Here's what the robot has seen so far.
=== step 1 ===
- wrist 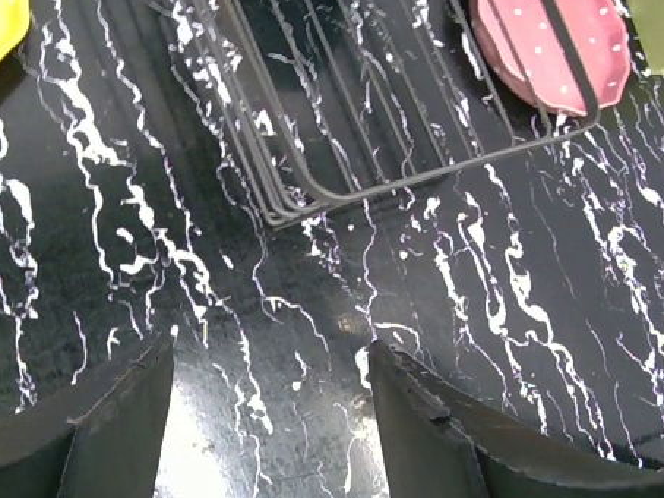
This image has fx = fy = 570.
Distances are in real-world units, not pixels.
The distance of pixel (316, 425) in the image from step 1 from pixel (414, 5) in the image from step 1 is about 38 centimeters.
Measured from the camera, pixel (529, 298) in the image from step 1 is 50 centimeters away.
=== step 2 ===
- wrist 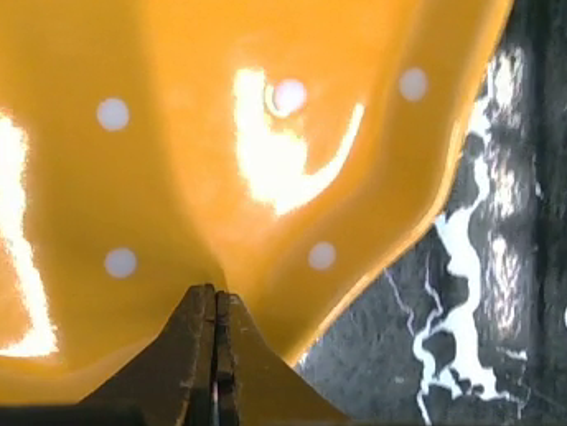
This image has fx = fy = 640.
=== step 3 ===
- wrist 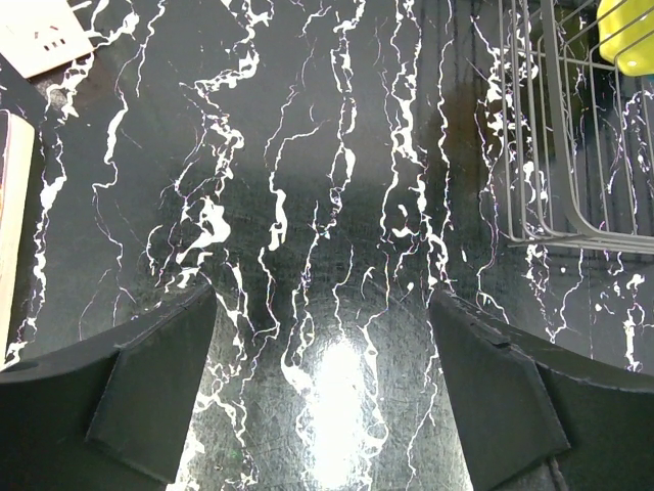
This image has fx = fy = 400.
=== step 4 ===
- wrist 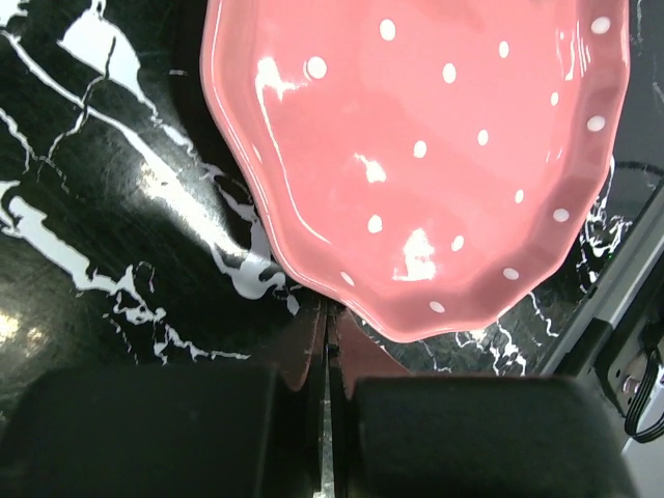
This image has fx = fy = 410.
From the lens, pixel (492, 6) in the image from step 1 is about 53 centimeters away.
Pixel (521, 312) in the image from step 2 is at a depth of 19 centimeters.
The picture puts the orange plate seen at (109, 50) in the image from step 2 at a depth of 13 centimeters.
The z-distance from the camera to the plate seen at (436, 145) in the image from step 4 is 16 centimeters.
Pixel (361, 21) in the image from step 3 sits 39 centimeters from the camera.
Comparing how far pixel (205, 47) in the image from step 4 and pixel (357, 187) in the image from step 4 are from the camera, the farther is pixel (357, 187) in the image from step 4.
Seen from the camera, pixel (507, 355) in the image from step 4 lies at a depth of 22 centimeters.
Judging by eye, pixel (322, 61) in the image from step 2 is 14 centimeters from the camera.
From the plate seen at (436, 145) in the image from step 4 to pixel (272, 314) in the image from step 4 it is 9 centimeters.
